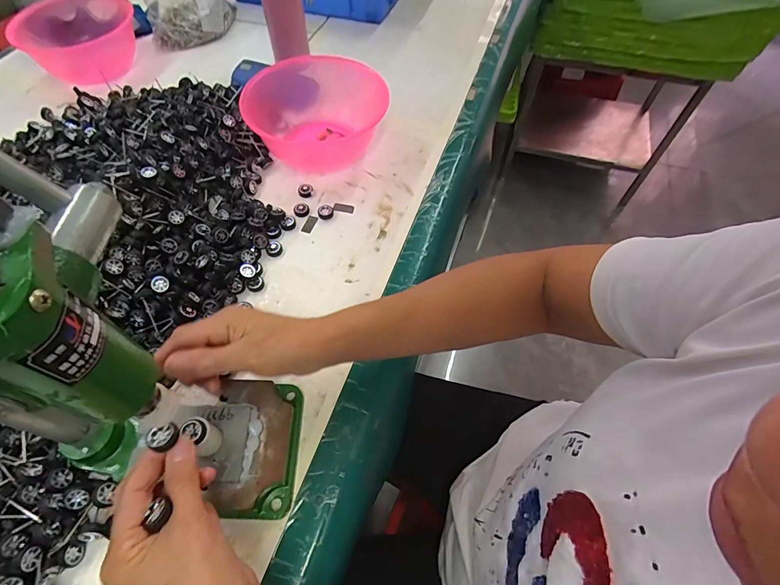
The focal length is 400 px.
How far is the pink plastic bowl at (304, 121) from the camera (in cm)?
58.2
